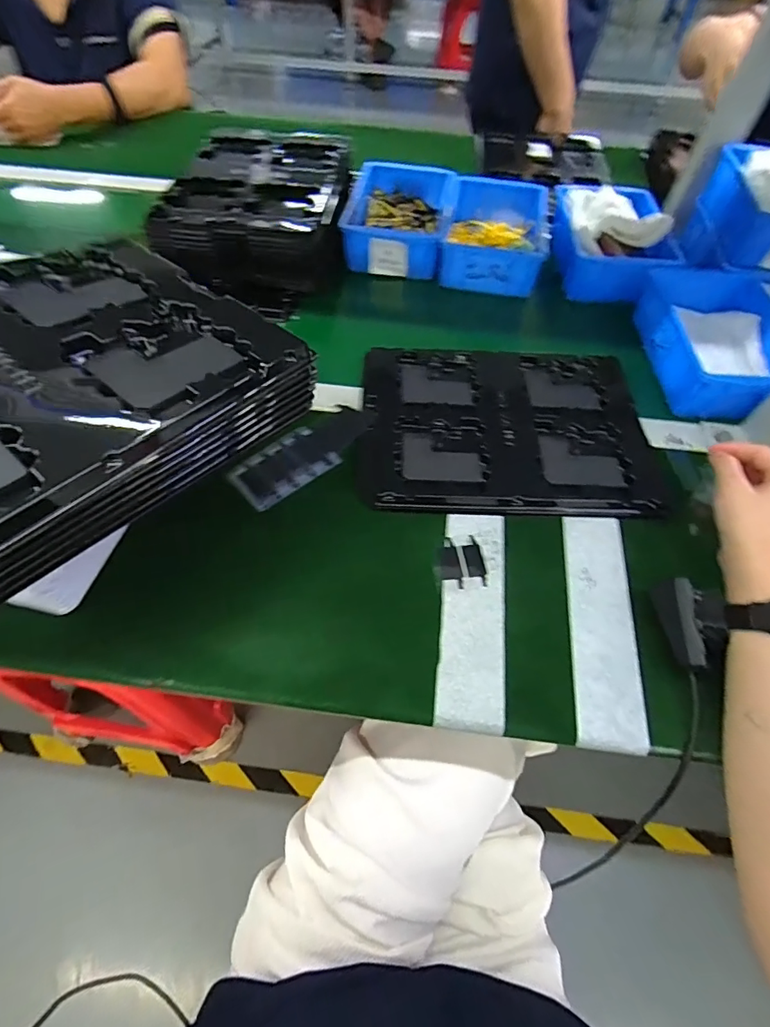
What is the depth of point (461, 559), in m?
0.42
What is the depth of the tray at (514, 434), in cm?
50.0
